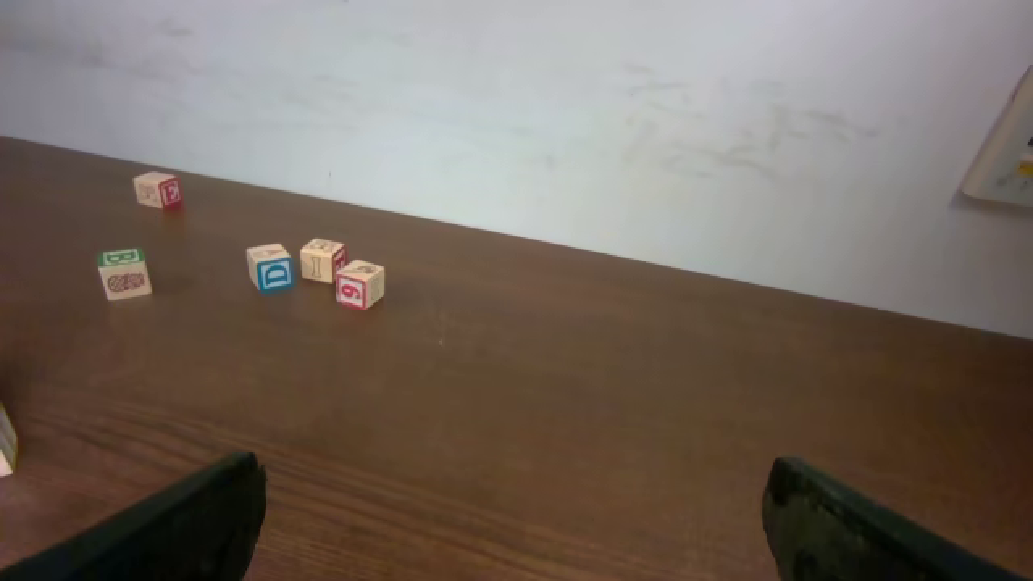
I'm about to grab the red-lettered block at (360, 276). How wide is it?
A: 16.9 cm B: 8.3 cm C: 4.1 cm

C

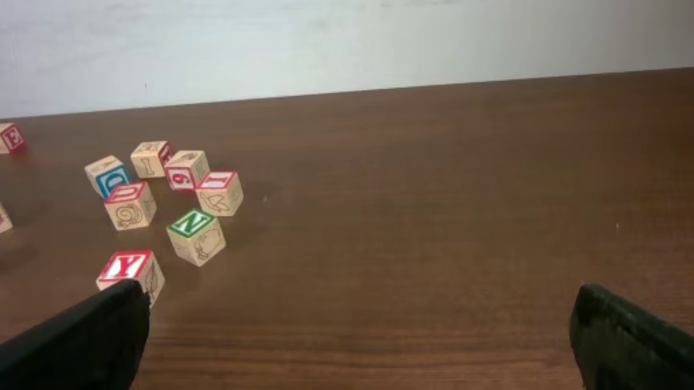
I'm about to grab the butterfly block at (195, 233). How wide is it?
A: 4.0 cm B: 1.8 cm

A

